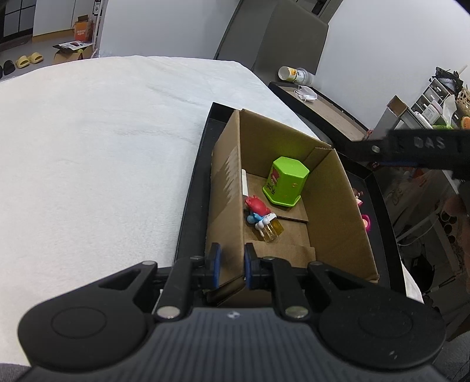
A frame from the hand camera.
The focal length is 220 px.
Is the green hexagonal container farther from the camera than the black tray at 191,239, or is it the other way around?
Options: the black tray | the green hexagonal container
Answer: the green hexagonal container
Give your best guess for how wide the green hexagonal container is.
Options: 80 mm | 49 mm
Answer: 49 mm
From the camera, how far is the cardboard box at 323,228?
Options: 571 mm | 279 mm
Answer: 279 mm
